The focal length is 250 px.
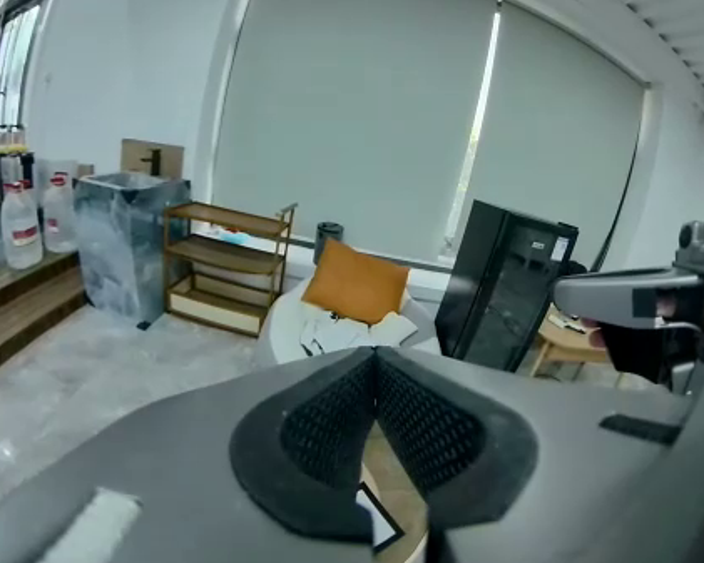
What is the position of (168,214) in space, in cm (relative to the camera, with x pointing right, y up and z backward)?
(-98.7, 31.3, -116.5)

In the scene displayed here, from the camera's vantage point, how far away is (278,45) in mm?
1139

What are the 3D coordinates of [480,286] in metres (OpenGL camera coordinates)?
(0.551, -0.037, -1.024)

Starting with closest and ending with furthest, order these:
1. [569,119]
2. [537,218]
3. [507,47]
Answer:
1. [537,218]
2. [507,47]
3. [569,119]

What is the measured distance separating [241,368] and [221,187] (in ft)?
3.85

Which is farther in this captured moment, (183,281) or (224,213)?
(183,281)

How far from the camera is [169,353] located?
47.17 inches

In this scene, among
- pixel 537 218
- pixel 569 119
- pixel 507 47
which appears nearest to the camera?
pixel 537 218

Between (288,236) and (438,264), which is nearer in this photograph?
(288,236)

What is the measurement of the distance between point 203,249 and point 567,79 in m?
2.77

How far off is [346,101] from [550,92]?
1.49m

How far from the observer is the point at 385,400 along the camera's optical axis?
4.29 inches

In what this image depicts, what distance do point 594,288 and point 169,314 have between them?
182.8cm

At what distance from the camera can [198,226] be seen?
1566 mm

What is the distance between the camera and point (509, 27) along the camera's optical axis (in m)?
0.98

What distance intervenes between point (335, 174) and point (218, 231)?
939 mm

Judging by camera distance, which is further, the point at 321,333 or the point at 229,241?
the point at 229,241

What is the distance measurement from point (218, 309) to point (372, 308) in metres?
0.87

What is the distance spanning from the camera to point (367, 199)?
1586 mm

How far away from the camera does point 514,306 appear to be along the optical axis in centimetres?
102.4

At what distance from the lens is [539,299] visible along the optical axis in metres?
1.00

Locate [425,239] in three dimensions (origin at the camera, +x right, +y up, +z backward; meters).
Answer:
(0.515, 0.283, -1.703)

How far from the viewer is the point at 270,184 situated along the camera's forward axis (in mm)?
1559
